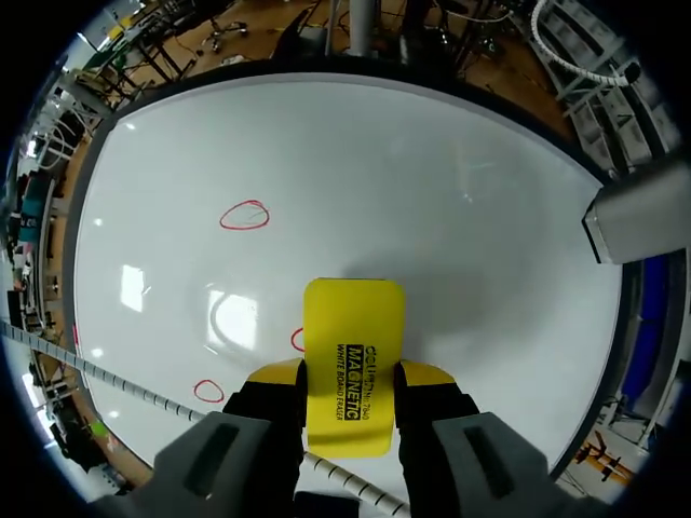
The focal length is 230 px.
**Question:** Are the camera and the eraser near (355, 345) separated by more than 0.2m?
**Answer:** No.

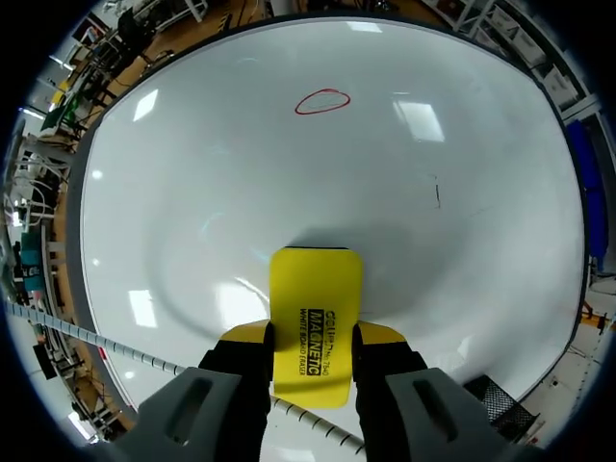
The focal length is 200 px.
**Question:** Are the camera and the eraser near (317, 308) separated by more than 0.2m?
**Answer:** No.

